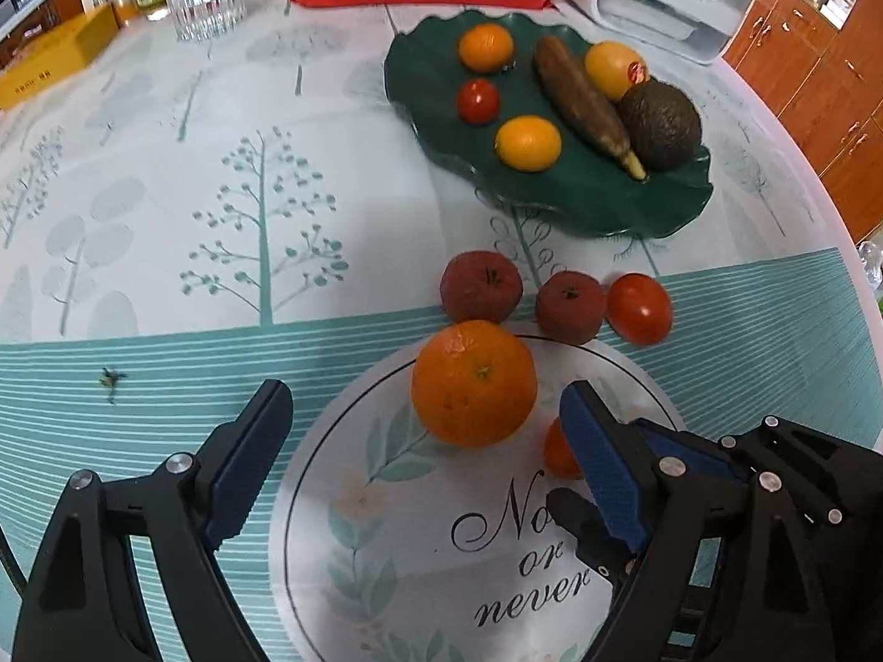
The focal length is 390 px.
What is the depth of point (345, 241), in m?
0.180
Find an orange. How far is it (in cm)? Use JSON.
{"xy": [474, 383], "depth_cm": 12.1}
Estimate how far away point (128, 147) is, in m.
0.198
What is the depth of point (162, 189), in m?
0.184
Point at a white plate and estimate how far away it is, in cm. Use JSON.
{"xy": [362, 517], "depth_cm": 12.6}
